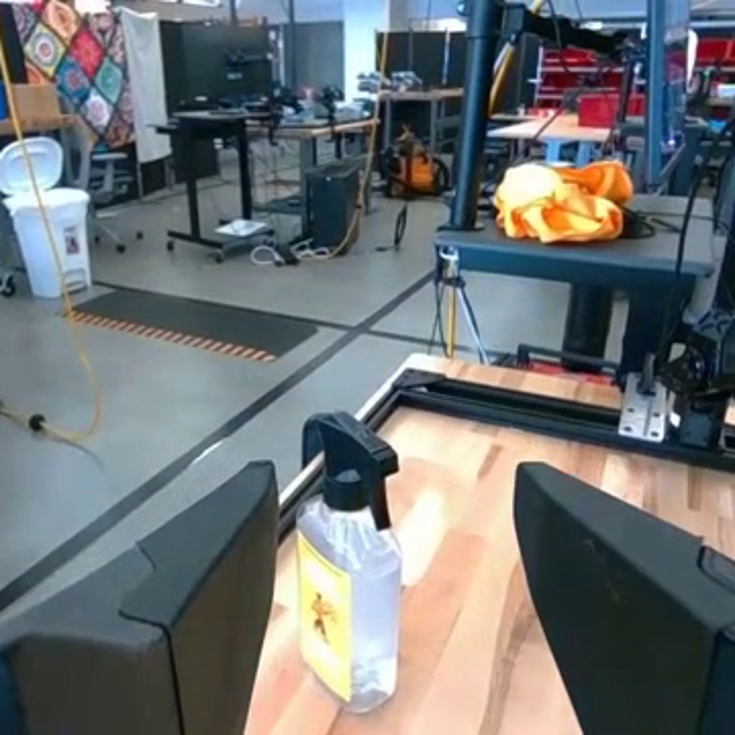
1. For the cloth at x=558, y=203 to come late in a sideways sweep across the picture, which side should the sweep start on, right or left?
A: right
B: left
B: left
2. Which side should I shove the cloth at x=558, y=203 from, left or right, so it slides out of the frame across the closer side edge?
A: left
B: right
A: left
